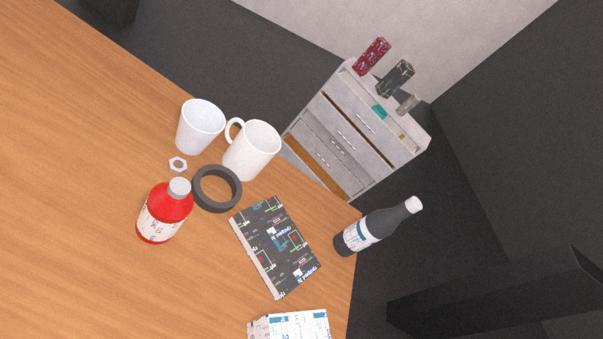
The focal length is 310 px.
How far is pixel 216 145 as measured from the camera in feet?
2.313

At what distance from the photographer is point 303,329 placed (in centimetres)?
50.2

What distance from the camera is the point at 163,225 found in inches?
18.31

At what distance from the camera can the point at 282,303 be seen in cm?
59.0

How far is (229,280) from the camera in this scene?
1.827 ft

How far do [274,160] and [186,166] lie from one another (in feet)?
0.773

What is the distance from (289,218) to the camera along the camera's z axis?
0.680 m

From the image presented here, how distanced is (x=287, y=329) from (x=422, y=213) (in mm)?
2439

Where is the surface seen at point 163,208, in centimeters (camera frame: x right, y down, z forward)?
(-19.8, 5.5, 44.4)

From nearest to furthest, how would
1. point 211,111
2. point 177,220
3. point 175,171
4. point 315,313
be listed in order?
point 177,220, point 315,313, point 175,171, point 211,111

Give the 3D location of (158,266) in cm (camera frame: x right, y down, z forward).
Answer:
(-23.2, 15.8, 50.4)

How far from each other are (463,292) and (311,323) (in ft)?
4.221

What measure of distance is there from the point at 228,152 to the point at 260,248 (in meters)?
0.215

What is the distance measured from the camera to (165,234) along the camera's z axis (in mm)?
493

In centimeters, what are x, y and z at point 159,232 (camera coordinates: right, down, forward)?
(-22.1, 9.8, 48.2)

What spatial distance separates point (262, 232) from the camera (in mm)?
623

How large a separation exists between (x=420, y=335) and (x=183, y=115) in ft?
6.182

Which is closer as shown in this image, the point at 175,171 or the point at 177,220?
the point at 177,220

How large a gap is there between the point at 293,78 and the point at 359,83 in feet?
3.591

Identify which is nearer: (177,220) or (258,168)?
(177,220)

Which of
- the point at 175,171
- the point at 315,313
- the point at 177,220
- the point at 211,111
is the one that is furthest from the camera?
the point at 211,111

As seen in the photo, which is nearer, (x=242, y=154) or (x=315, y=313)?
(x=315, y=313)

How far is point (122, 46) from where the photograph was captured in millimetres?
1806
